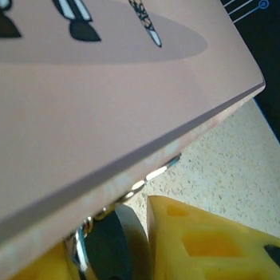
how much distance between gripper fingers and the dark round padlock located at [109, 246]
Tell me briefly.

1.5 centimeters away.

